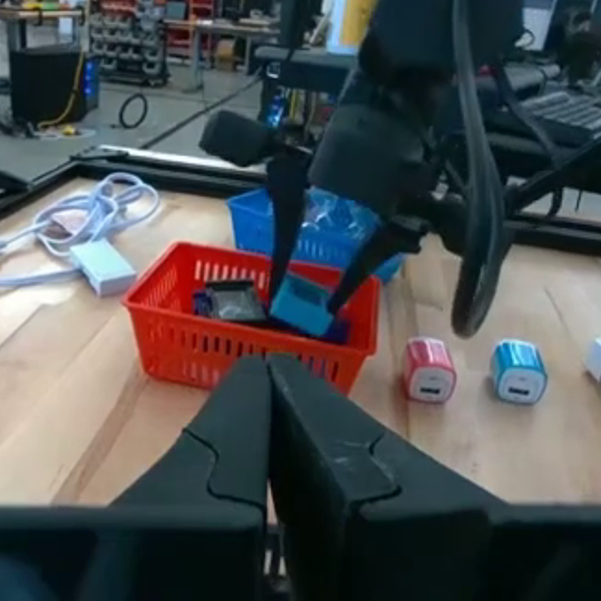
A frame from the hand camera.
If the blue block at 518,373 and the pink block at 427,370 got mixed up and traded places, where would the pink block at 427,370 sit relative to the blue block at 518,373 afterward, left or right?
right
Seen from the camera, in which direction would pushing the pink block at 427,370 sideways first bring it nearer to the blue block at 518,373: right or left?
right
